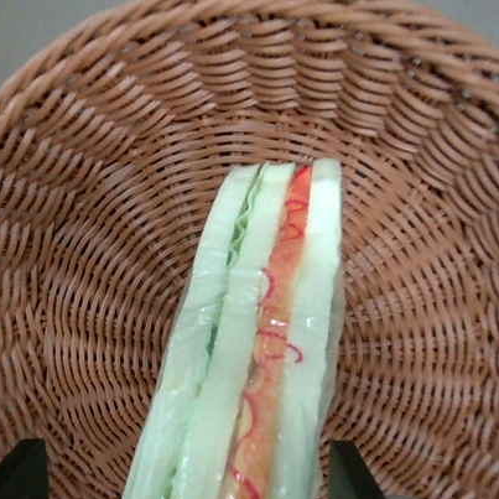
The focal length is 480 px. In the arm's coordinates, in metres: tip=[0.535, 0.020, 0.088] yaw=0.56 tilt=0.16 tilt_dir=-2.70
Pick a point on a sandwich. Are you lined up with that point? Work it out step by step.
Sandwich: pixel (249, 386)
Going straight down, the gripper lands at: (191, 447)
Gap right in the image ≈ 0.023 m
Gap up in the image ≈ 0.028 m
Image right, in the arm's axes = (cos(yaw), sin(yaw)) = (cos(0.56), sin(0.56)) = (0.847, 0.531)
Image up, in the arm's axes = (-sin(yaw), cos(yaw)) = (-0.531, 0.847)
Move = gap right · image right + gap up · image up = 0.023 · (0.847, 0.531) + 0.028 · (-0.531, 0.847) = (0.005, 0.036) m
Target = tip + move = (0.535, 0.020) + (0.005, 0.036) = (0.540, 0.056) m
Length of the move = √(0.005² + 0.036²) = 0.036 m
Lined up (within 0.02 m)? 0.036 ≥ 0.02, so no
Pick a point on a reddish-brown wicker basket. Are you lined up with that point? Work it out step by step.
Reddish-brown wicker basket: pixel (51, 301)
Going straight down, the gripper lands at: (191, 447)
Gap right in the image ≈ -0.089 m
Gap up in the image ≈ 0.037 m
Image right, in the arm's axes = (cos(yaw), sin(yaw)) = (cos(0.56), sin(0.56)) = (0.847, 0.531)
Image up, in the arm's axes = (-sin(yaw), cos(yaw)) = (-0.531, 0.847)
Move = gap right · image right + gap up · image up = -0.089 · (0.847, 0.531) + 0.037 · (-0.531, 0.847) = (-0.095, -0.016) m
Target = tip + move = (0.535, 0.020) + (-0.095, -0.016) = (0.440, 0.004) m
Length of the move = √((-0.095)² + (-0.016)²) = 0.096 m
Lined up (within 0.02 m)? 0.096 ≥ 0.02, so no
